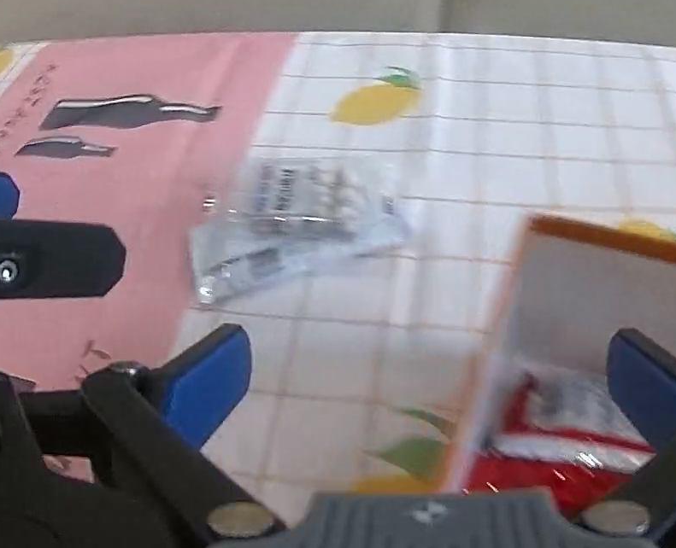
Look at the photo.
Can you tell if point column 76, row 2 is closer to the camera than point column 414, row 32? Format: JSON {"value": false}
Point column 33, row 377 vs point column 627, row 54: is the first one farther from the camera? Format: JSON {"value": false}
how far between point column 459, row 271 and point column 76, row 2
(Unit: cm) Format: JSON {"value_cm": 57.9}
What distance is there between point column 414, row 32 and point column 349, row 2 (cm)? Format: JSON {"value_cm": 8.0}
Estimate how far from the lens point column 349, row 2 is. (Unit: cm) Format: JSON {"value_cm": 60.1}
